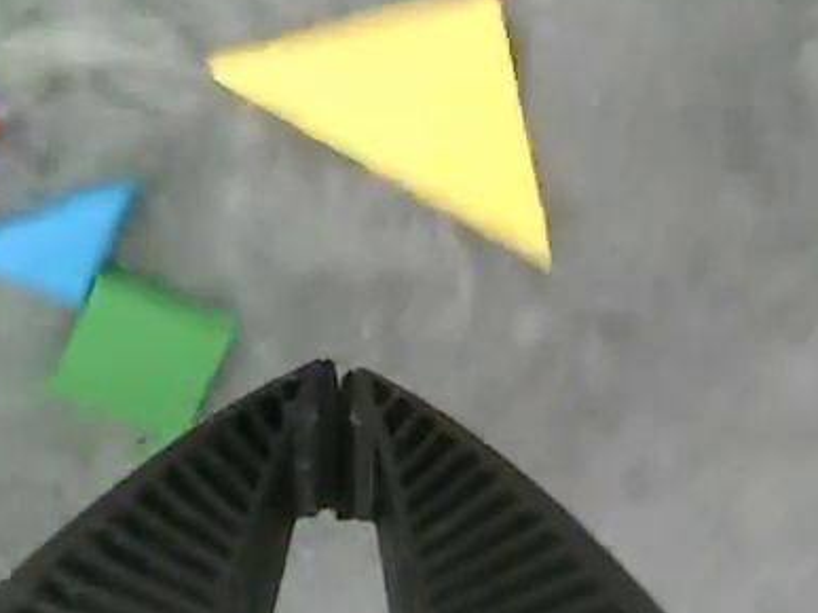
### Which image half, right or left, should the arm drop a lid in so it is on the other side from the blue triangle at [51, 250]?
Right.

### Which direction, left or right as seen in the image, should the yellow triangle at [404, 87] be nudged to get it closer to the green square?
Left.

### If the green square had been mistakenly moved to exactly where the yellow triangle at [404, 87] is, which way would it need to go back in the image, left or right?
Left.

